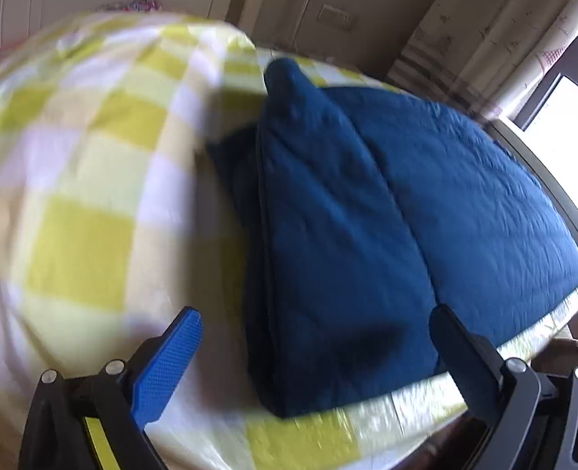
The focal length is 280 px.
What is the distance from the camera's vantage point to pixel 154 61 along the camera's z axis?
0.22 m

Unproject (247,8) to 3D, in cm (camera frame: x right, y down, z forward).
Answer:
(-19.2, -89.7, 82.1)

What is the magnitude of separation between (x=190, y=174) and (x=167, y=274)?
79mm

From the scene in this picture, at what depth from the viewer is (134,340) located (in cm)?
11.4

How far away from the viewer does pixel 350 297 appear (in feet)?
0.40

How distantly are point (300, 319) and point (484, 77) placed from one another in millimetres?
965

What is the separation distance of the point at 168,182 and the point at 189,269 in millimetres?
60

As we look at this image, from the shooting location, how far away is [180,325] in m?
0.10

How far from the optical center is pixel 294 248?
0.430 feet

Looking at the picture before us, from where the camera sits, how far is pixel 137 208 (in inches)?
5.68

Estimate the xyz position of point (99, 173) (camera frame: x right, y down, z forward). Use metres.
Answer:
(-0.114, -0.036, 0.134)

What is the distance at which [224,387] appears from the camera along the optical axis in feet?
0.40

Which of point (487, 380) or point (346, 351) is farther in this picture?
point (346, 351)

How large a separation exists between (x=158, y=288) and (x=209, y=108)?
193mm

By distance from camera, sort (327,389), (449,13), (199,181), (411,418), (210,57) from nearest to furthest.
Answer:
1. (327,389)
2. (411,418)
3. (199,181)
4. (210,57)
5. (449,13)

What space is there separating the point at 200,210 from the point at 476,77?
98.3 cm

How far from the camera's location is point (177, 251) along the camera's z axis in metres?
0.15

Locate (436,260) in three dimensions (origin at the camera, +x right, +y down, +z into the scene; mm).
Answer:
(84, 15, 141)

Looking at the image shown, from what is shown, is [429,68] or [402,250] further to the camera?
[429,68]

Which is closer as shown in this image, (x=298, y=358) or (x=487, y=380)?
(x=487, y=380)

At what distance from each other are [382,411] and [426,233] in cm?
10.8

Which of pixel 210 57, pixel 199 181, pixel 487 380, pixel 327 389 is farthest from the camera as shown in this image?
pixel 210 57

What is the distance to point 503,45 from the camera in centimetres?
52.0
